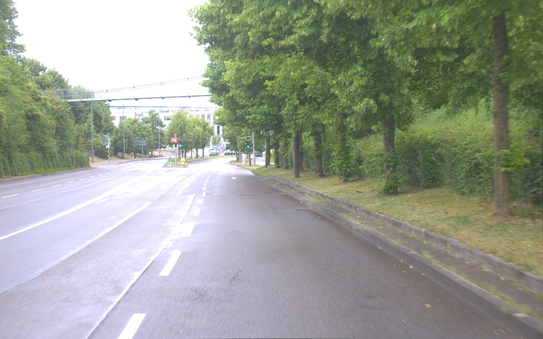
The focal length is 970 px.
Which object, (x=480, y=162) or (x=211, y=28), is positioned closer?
(x=480, y=162)

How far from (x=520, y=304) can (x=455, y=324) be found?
2.06ft

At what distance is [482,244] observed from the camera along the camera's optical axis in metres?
12.5

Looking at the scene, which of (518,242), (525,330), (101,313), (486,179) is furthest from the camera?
(486,179)

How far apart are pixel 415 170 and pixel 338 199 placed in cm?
276

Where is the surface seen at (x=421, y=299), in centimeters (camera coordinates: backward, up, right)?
(-1025, -140, 161)

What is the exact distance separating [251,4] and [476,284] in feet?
49.8

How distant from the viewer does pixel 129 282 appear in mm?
11606

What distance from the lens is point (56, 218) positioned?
894 inches

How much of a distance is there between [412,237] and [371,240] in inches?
58.9

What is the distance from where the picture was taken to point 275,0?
22.6m

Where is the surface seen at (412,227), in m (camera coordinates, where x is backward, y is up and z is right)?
(-16.37, -1.03, 2.41)

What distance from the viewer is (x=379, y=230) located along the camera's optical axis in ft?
58.0

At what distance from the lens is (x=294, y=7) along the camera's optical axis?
22.2 m

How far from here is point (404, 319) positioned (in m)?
8.99

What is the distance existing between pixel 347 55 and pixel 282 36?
6.24 feet

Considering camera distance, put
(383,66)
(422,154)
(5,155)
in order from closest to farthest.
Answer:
(383,66)
(422,154)
(5,155)

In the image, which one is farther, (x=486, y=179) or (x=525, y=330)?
(x=486, y=179)

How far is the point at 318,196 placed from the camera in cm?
3002

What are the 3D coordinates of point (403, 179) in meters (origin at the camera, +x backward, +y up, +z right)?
(-23.97, -0.34, 3.31)

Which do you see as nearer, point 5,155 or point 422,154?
point 422,154

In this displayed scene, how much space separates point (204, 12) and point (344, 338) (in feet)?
56.9

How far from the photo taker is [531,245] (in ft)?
37.8
